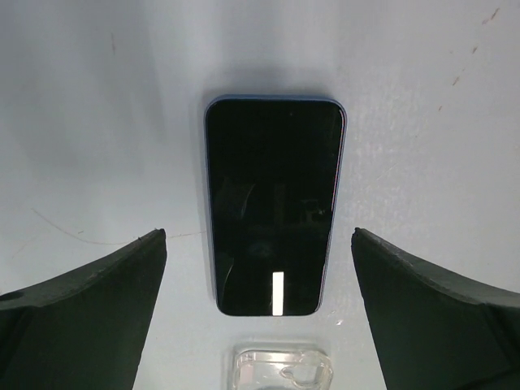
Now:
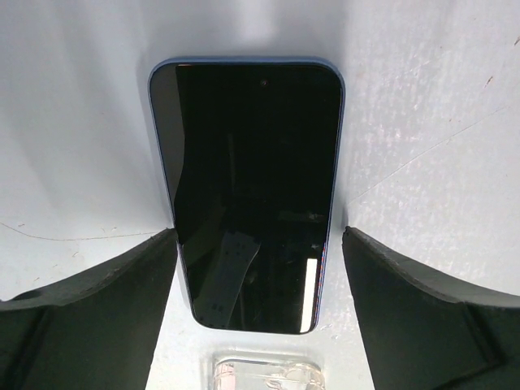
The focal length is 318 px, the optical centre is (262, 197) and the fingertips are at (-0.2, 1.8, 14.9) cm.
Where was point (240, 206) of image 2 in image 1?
[263, 206]
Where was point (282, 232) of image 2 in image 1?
[296, 226]
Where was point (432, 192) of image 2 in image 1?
[408, 191]
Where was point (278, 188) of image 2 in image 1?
[295, 191]
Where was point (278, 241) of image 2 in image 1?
[292, 233]
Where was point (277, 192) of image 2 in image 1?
[294, 194]
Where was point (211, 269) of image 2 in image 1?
[236, 260]
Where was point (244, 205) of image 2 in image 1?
[266, 205]
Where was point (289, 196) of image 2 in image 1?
[303, 196]
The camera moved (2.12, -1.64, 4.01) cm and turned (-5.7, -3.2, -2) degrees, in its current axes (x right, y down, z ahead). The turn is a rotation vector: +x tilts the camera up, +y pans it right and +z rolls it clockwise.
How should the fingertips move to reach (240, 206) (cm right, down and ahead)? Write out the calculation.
Match in image 1: (263, 206)
Lens distortion: small
With the camera's turn undone = (263, 206) rotated by (5.7, 3.2, 2) degrees = (281, 175)
Parallax in x = 281 - 240 = 41 px
Pixels from centre = 281 - 262 = 19 px
Depth = (focal length * move right - pixels from centre * move ahead) / parallax = (318 * 2.12 - 19 * 4.01) / 41 = (674.16 - 76.19) / 41 = 597.97 / 41 = 14.6 cm
Right of the camera = (x - centre x) * depth / focal length = (240 - 262) * 14.6 / 318 = -1.0 cm
Down from the camera = (y - centre y) * depth / focal length = (206 - 197) * 14.6 / 318 = 0.4 cm
Offset = (right, down, depth) - fingertips = (-1.0, 0.4, 14.6) - (-0.2, 1.8, 14.9) = (-0.8, -1.4, -0.3) cm
Would the fingertips close on that exact spot? maybe
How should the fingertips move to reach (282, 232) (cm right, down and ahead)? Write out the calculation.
Match in image 1: (296, 226)
Lens distortion: small
With the camera's turn undone = (296, 226) rotated by (5.7, 3.2, 2) degrees = (313, 196)
Parallax in y = 196 - 232 = -36 px
Pixels from centre = 196 - 197 = -1 px
Depth = (focal length * move down - pixels from centre * move ahead) / parallax = (318 * (-1.64) - (-1) * 4.01) / (-36) = (-521.52 - (-4.01)) / (-36) = -517.51 / (-36) = 14.4 cm
Right of the camera = (x - centre x) * depth / focal length = (282 - 262) * 14.4 / 318 = 0.9 cm
Down from the camera = (y - centre y) * depth / focal length = (232 - 197) * 14.4 / 318 = 1.6 cm
Offset = (right, down, depth) - fingertips = (0.9, 1.6, 14.4) - (-0.2, 1.8, 14.9) = (1.1, -0.2, -0.5) cm
Would the fingertips close on that exact spot? yes
